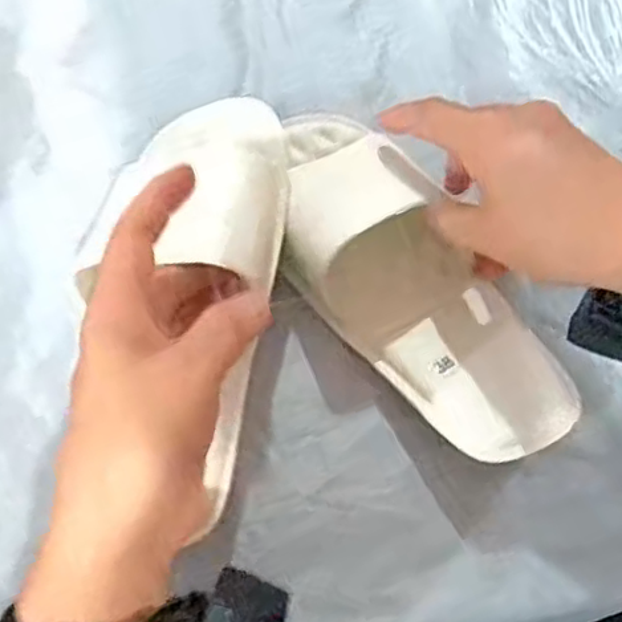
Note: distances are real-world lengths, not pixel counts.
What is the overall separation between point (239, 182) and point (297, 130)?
0.303ft

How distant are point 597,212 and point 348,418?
0.154 m

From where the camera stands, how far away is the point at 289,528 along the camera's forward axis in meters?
0.383

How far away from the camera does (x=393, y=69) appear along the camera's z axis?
0.515m

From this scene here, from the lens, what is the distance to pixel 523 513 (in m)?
0.378

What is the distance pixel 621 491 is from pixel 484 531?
0.073m

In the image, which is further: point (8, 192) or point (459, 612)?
point (8, 192)

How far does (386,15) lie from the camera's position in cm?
53.7

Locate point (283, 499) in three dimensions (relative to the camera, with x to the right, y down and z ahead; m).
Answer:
(-0.013, 0.093, 0.388)

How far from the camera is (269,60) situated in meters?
0.520

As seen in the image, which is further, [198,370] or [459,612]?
[459,612]

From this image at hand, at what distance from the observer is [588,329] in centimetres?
37.6

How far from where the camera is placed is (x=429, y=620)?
0.367m

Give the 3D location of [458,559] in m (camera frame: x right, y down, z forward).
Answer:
(0.071, 0.120, 0.376)

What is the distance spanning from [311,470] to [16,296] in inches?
7.46

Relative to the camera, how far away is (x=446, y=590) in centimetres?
37.2

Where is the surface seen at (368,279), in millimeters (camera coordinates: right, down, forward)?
(29, -15, 400)

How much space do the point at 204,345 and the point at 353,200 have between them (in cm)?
15.7

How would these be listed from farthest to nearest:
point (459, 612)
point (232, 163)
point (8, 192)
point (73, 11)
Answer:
1. point (73, 11)
2. point (8, 192)
3. point (232, 163)
4. point (459, 612)

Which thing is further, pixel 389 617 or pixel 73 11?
pixel 73 11

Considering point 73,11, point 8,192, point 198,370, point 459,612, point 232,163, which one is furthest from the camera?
point 73,11

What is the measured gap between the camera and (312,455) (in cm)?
39.6

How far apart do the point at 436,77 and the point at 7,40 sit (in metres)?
0.274
